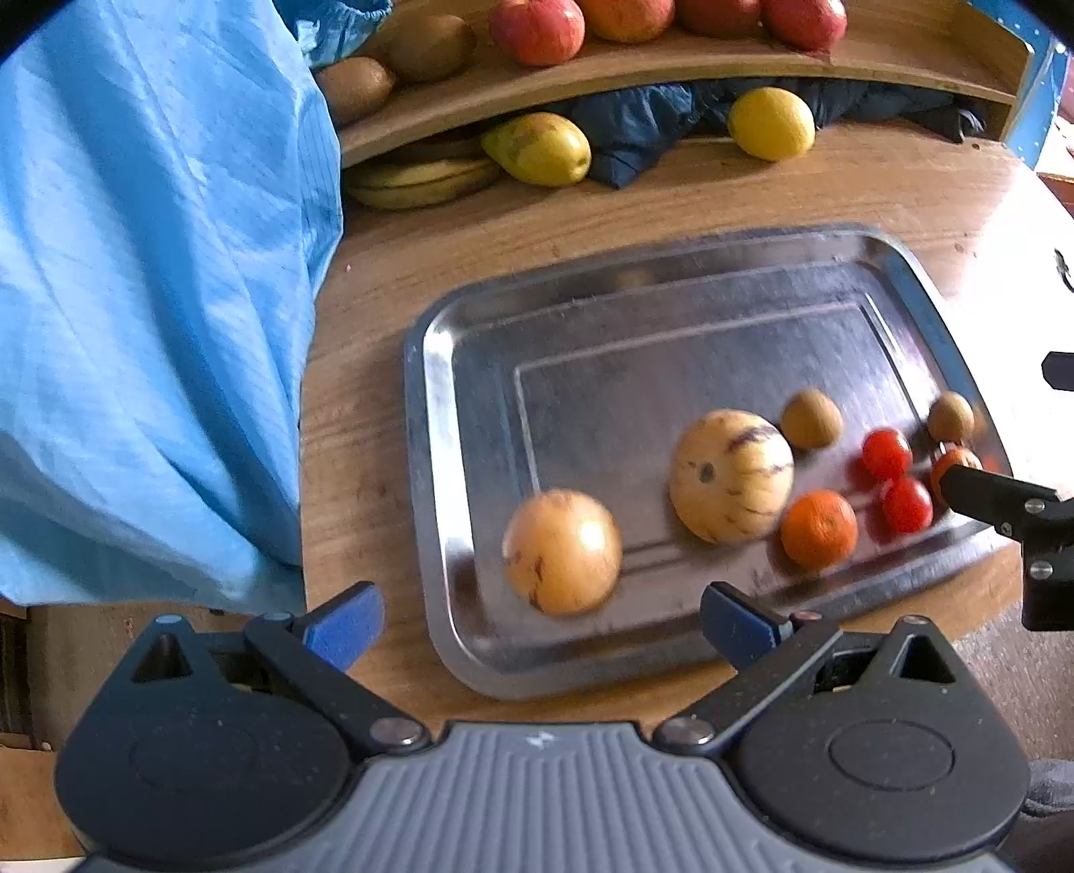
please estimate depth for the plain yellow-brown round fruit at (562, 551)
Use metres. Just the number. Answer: 0.174
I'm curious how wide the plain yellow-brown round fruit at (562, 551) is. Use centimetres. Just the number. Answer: 4.6
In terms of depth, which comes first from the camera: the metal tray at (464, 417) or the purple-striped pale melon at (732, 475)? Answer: purple-striped pale melon
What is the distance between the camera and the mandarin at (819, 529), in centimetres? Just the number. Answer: 17.0
